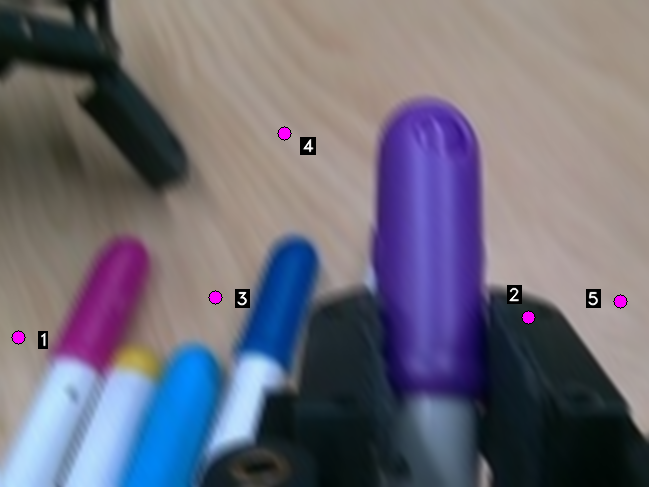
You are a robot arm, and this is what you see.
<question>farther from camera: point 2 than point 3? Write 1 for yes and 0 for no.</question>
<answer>0</answer>
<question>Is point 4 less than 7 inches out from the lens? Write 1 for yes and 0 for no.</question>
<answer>0</answer>
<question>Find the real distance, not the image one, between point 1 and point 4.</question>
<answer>4.7 inches</answer>
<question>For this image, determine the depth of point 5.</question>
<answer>9.2 inches</answer>
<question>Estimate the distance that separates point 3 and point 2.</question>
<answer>5.9 inches</answer>
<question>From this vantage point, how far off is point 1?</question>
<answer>8.7 inches</answer>
